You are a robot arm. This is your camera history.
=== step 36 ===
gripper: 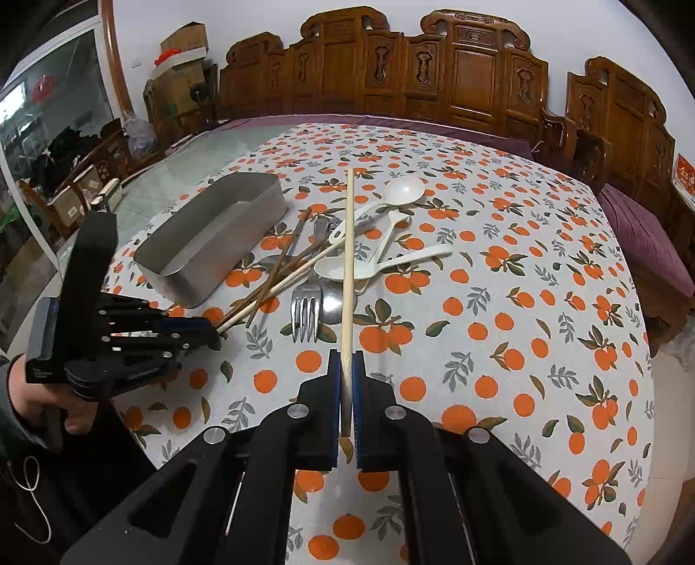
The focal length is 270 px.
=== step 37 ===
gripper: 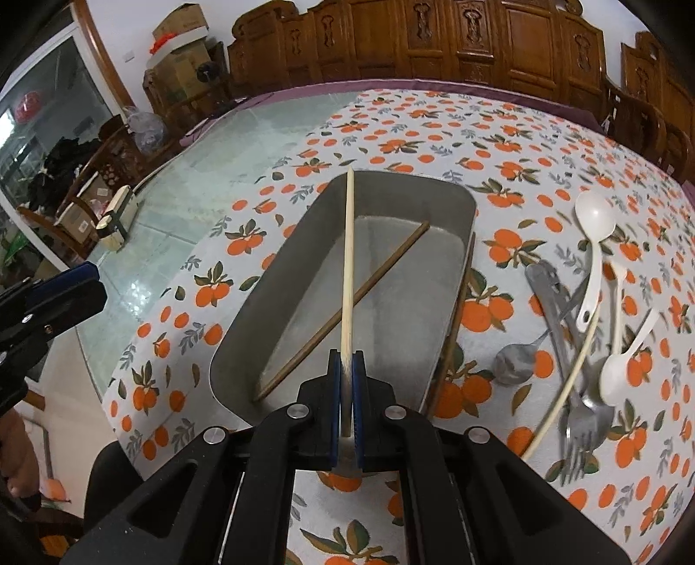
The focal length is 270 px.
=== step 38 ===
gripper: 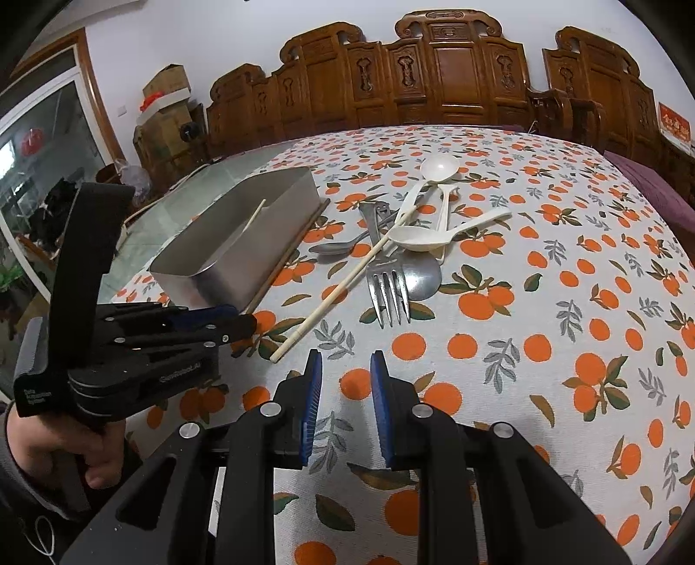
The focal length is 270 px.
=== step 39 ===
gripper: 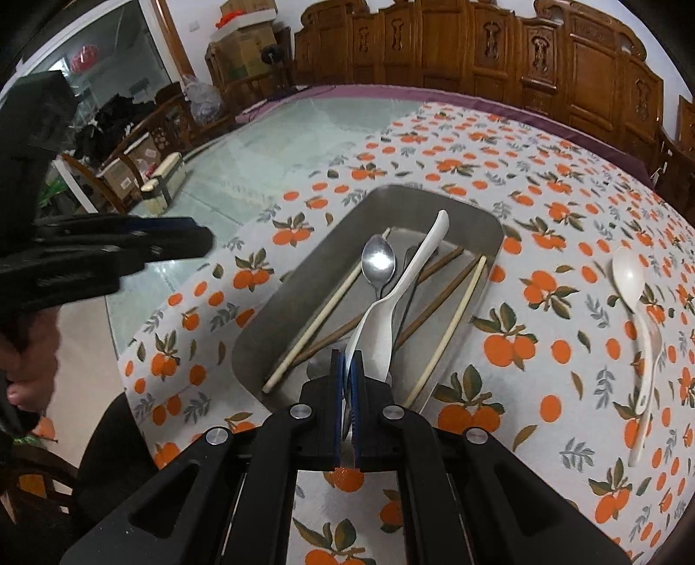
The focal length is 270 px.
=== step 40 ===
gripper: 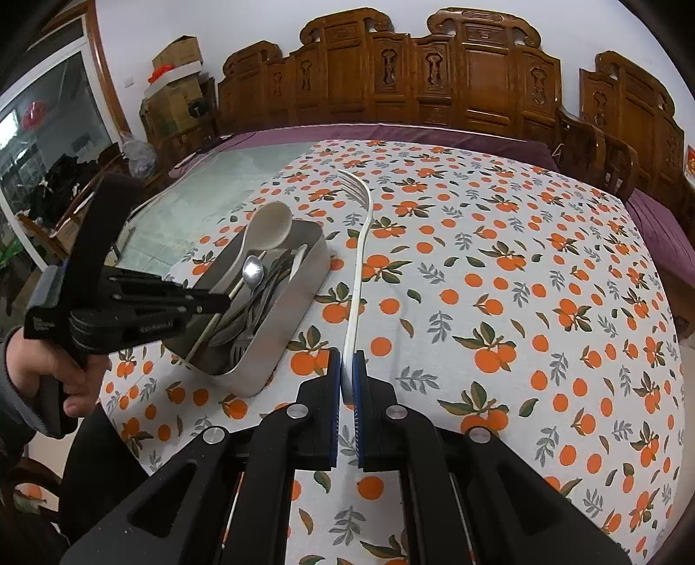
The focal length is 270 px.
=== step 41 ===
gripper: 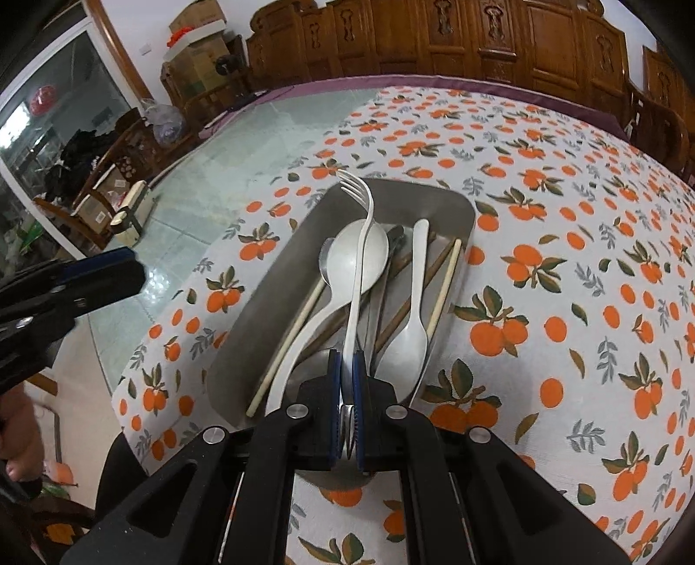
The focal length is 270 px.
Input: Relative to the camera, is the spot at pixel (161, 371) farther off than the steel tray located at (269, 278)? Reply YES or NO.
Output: YES
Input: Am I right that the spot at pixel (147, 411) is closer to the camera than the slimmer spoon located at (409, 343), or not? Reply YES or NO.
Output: NO
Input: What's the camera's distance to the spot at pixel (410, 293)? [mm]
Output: 203 millimeters
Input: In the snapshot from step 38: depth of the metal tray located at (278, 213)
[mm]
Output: 252 millimeters
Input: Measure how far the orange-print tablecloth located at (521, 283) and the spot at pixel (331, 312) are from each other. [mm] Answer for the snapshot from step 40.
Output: 230 millimeters
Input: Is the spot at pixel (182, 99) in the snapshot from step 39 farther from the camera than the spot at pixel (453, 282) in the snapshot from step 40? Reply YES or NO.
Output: YES
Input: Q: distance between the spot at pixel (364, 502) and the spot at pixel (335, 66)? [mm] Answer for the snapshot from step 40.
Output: 1606 millimeters
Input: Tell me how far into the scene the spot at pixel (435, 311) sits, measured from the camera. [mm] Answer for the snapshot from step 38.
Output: 180 millimeters
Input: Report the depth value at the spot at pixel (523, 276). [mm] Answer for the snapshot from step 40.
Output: 276 millimeters
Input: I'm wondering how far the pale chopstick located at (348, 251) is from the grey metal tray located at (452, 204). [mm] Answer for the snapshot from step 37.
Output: 107 millimeters
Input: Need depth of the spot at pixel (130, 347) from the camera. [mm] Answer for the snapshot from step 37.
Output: 240 millimeters
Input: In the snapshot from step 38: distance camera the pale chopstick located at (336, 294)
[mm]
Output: 208 millimeters
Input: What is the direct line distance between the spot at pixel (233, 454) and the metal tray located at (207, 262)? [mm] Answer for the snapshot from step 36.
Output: 238 millimeters
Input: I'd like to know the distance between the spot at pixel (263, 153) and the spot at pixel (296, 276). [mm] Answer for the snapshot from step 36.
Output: 453 millimeters
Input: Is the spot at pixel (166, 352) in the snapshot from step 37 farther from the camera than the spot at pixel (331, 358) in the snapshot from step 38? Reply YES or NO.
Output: YES
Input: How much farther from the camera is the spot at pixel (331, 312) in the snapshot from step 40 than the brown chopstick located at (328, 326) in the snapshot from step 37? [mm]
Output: 90 millimeters
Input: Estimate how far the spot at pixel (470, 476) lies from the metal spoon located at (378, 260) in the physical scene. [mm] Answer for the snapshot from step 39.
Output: 182 millimeters
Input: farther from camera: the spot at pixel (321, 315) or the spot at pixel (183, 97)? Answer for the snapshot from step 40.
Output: the spot at pixel (183, 97)
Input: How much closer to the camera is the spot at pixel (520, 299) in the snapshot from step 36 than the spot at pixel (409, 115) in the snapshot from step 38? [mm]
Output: 830 millimeters
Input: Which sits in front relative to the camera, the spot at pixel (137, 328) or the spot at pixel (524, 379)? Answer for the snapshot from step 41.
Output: the spot at pixel (524, 379)
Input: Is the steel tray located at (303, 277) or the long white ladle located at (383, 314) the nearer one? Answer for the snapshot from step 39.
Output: the long white ladle
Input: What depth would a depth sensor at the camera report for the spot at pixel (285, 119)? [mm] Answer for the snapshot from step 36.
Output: 1250 millimeters
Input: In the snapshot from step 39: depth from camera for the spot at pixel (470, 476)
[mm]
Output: 55 millimeters
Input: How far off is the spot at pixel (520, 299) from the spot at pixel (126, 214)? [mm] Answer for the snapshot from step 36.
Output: 820 millimeters
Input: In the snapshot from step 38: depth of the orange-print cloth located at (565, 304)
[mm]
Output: 151 millimeters
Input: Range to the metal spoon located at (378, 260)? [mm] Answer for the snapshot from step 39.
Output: 220 millimeters
